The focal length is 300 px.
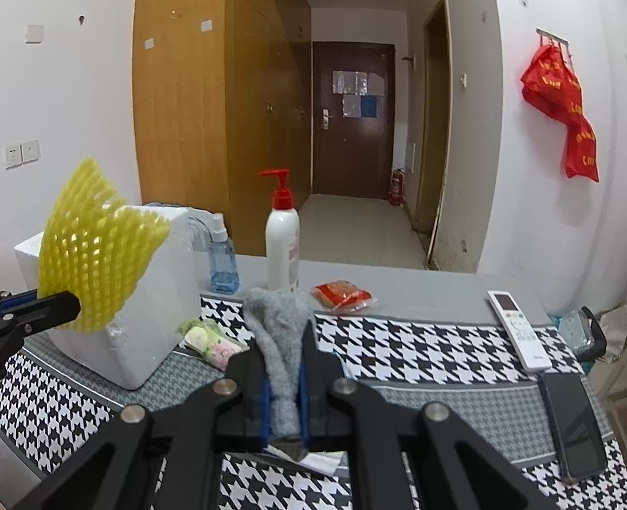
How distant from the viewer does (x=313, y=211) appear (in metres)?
3.295

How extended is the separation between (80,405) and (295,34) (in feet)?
10.402

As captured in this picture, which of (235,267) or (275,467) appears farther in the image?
(235,267)

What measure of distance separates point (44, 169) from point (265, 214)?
4.951 ft

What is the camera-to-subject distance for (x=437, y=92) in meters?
2.255

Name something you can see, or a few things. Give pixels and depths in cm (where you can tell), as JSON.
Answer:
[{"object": "counter", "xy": [406, 348], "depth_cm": 36.9}, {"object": "black phone", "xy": [576, 427]}, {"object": "white pump bottle", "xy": [283, 242], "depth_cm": 39.4}, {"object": "white remote", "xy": [519, 329], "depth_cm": 36.2}, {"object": "small blue spray bottle", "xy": [223, 262], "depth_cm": 45.7}, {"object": "red snack packet", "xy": [342, 297], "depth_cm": 43.7}]

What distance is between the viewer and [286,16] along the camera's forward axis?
6.648ft

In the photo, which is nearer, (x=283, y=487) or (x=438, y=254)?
(x=283, y=487)

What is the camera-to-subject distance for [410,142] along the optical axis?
319.0cm

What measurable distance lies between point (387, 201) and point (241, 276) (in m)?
3.522

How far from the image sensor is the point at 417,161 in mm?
2875

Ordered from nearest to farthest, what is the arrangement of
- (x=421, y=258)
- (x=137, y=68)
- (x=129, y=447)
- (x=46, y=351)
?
(x=129, y=447)
(x=46, y=351)
(x=137, y=68)
(x=421, y=258)

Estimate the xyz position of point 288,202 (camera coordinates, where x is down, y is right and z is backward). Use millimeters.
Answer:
(-69, -33, -392)

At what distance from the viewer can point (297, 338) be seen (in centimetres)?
9.4

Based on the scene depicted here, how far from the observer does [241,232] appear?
171.6cm

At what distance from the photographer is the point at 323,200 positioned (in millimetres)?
3754

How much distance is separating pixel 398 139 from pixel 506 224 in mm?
2682

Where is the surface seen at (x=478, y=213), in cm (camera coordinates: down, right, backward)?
(-20.0, 83.5, -134.8)
